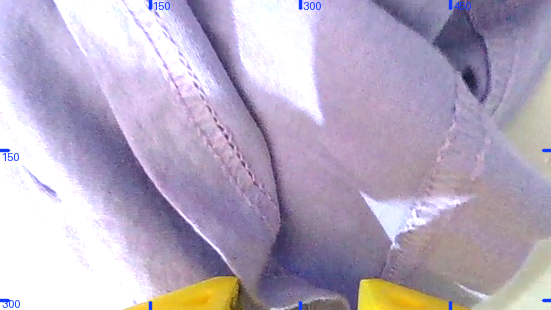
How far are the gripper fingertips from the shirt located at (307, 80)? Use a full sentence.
Measured from the fingertips, the shirt located at (307, 80) is 1.9 in away.
